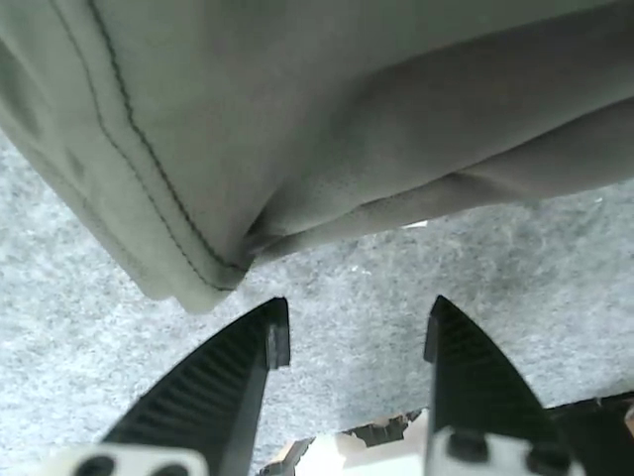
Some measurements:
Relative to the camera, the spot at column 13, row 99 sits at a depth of 10 cm.
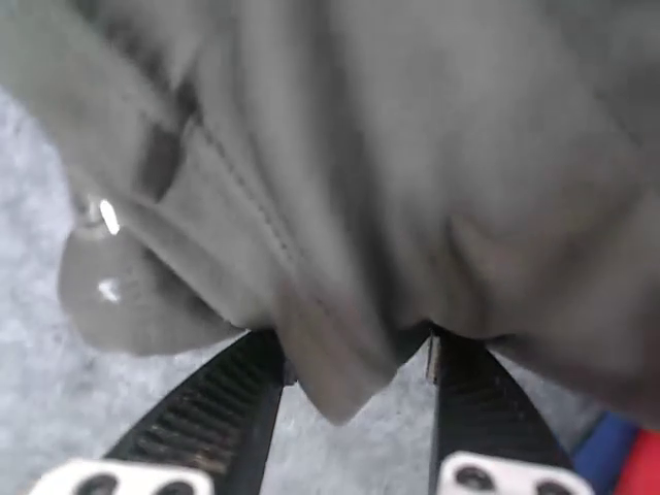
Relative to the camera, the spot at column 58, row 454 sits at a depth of 15 cm.
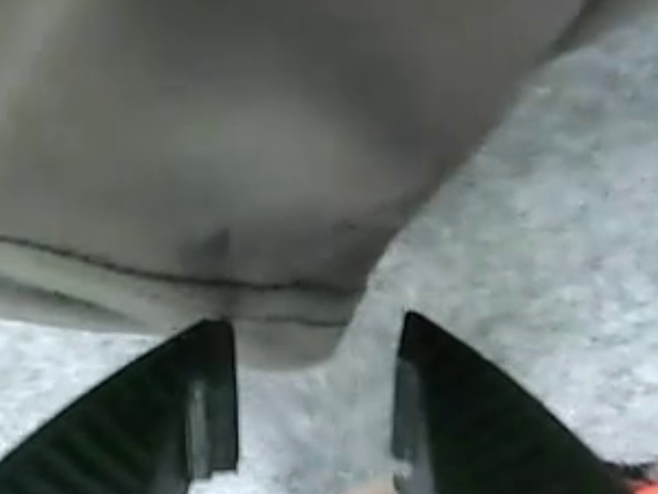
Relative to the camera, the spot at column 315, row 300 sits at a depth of 15 cm.
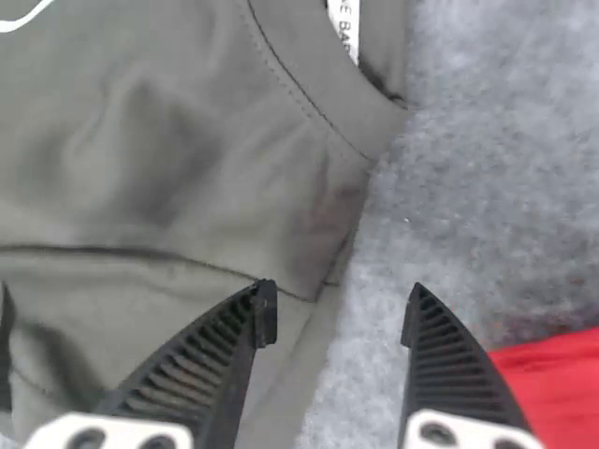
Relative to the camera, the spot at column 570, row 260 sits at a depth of 17 cm.
